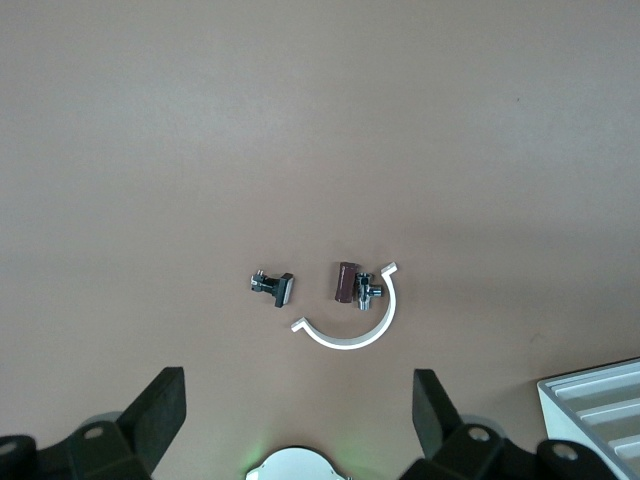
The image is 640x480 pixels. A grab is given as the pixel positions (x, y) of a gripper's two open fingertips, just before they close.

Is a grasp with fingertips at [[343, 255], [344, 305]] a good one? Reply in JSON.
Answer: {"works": true}

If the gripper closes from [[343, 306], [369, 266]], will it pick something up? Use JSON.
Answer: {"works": true}

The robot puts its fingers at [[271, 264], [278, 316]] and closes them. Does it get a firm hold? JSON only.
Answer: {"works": true}

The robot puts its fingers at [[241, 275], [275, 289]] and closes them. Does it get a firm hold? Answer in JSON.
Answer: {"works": false, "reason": "finger_hits_object"}

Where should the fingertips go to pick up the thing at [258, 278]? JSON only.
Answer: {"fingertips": [[252, 295], [295, 272]]}

